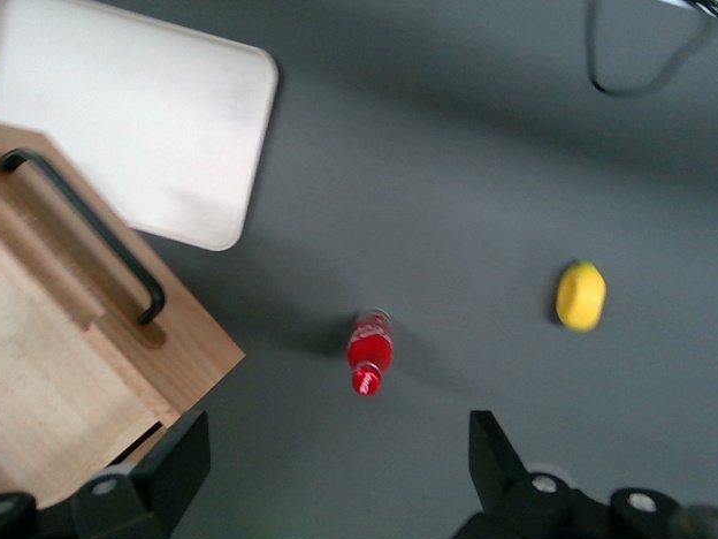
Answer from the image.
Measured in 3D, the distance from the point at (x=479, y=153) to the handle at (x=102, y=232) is 43.9 cm.
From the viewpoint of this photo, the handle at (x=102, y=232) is 34.4 cm away.
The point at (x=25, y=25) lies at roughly 58.1 cm from the camera.
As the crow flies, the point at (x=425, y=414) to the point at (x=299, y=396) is 18.4 cm.
